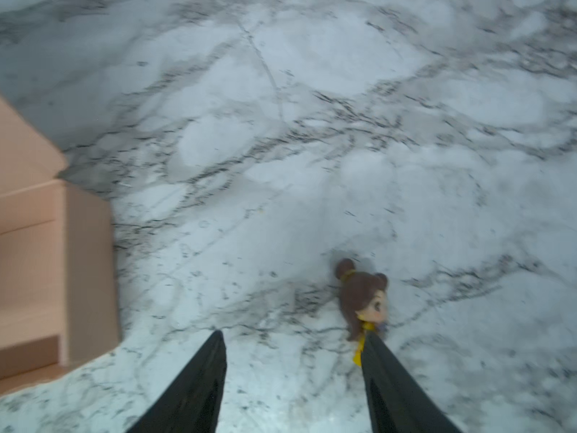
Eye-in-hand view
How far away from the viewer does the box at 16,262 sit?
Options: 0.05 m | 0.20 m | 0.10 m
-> 0.20 m
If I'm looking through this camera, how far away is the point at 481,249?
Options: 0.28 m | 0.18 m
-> 0.18 m
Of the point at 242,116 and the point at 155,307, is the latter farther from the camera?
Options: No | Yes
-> No
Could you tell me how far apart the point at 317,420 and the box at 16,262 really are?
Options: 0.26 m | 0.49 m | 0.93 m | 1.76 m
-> 0.26 m
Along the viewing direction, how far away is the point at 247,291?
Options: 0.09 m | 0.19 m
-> 0.19 m
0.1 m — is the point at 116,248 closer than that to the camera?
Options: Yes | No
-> No
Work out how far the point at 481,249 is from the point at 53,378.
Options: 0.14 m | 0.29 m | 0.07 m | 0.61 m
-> 0.29 m
